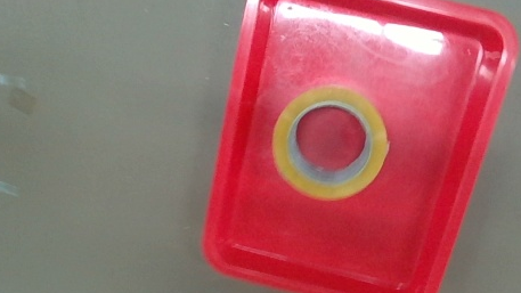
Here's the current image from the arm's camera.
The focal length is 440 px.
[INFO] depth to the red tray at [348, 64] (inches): 18.1
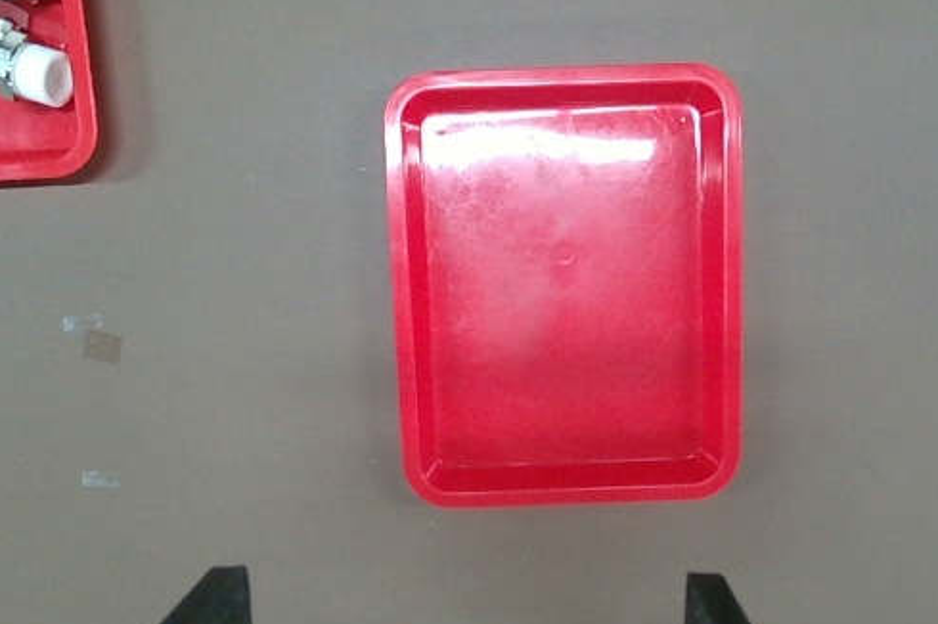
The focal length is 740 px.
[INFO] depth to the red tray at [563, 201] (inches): 22.8
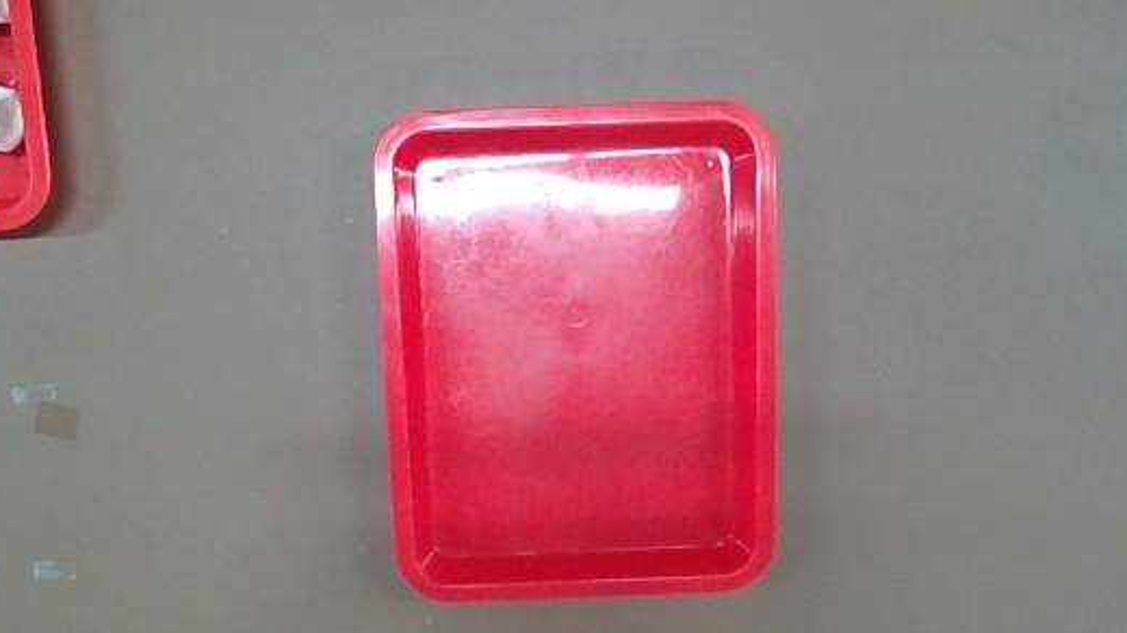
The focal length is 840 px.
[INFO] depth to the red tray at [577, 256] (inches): 22.9
